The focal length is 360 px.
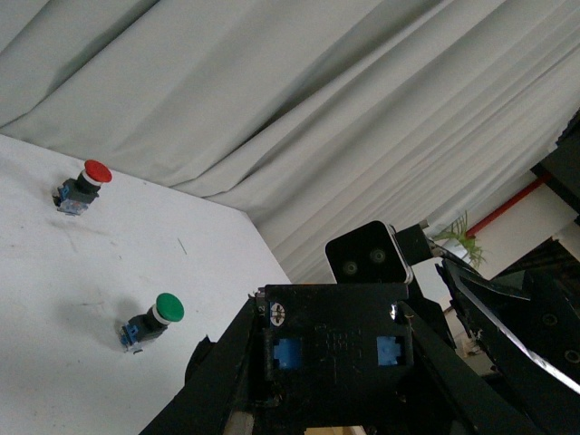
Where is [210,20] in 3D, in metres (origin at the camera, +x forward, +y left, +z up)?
(0.475, 0.106, 0.268)

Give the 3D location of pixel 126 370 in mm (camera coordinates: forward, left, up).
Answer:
(399, 182, -164)

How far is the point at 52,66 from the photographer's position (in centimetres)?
42.7

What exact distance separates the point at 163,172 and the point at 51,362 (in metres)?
0.431

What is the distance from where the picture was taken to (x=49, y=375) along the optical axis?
1.087 ft

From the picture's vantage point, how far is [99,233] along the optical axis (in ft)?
1.667

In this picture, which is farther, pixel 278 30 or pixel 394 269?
pixel 278 30

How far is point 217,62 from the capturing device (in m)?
0.541

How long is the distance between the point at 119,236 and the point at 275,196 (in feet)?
1.645

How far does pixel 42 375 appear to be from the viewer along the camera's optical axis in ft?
1.070

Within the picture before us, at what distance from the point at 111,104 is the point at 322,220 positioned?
0.756 metres

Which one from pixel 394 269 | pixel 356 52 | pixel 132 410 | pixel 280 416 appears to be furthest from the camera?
pixel 356 52

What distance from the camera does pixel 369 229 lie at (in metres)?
0.202

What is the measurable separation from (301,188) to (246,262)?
0.934ft

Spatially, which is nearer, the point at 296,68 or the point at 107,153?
the point at 107,153

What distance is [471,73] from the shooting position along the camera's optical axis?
85.9 cm

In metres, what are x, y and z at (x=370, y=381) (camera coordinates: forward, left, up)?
(0.077, -0.017, -0.034)

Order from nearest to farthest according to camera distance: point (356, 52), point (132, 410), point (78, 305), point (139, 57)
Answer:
point (132, 410)
point (78, 305)
point (139, 57)
point (356, 52)

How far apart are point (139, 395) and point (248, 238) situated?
575 mm

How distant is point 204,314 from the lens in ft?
1.911

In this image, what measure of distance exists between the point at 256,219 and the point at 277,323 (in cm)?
97.0

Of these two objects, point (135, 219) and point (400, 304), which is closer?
point (400, 304)

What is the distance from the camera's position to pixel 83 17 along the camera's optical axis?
1.297 ft
